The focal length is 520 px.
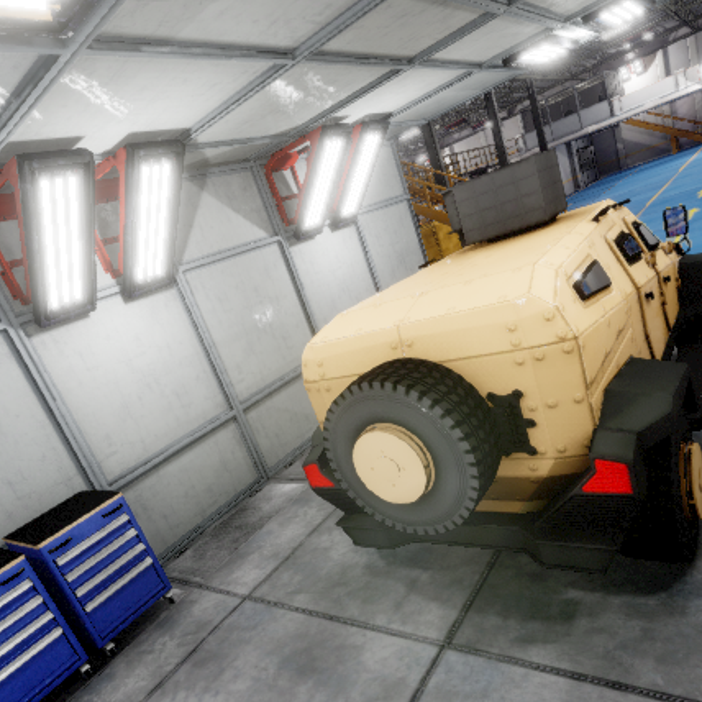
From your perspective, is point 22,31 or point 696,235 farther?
point 696,235

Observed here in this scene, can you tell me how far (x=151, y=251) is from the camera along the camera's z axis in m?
5.75

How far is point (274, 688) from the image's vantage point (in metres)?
3.29

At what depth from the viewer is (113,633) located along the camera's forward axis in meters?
4.25

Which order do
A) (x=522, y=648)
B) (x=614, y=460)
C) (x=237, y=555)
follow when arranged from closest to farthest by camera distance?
(x=614, y=460) → (x=522, y=648) → (x=237, y=555)

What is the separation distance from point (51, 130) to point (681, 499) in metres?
5.01

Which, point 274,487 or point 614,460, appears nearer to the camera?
point 614,460

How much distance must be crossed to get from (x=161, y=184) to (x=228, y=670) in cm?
452

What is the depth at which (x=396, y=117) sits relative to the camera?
900 cm

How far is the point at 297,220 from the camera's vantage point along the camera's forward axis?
314 inches

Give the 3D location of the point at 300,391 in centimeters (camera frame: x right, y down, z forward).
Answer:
(-76, 64, 782)

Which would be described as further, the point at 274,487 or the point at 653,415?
the point at 274,487

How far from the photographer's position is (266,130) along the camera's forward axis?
6.64 m

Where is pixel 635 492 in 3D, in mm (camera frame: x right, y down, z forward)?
(1419, 721, 2585)

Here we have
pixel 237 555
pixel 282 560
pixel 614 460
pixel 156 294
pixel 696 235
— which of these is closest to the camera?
pixel 614 460

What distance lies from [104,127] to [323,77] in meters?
2.18

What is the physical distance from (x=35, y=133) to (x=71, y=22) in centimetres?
173

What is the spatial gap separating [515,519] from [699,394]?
209 cm

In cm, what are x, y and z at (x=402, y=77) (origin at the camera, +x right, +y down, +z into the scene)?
(60, -316, 672)

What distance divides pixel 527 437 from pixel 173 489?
4.45m

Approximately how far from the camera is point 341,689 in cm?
310

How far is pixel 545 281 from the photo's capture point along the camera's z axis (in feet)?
9.40

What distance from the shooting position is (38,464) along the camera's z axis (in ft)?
16.0
